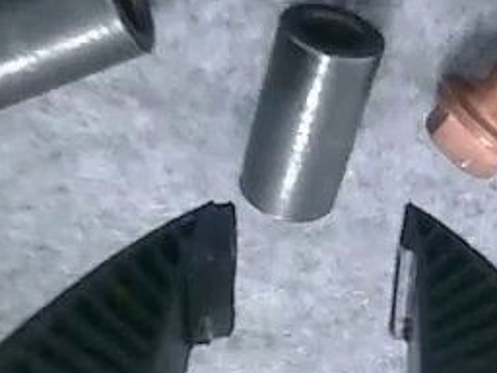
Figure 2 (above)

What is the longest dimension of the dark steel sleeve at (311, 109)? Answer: End to end, the dark steel sleeve at (311, 109) spans about 1.5 inches.
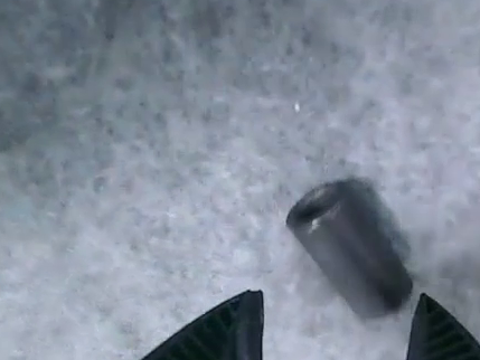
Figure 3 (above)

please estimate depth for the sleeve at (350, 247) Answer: The camera sees the sleeve at (350, 247) at a depth of 4.8 inches.
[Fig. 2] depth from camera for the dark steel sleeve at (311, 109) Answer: The z-distance from the camera to the dark steel sleeve at (311, 109) is 5.6 inches.
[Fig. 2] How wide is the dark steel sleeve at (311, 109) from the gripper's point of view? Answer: The breadth of the dark steel sleeve at (311, 109) is about 0.7 inches.
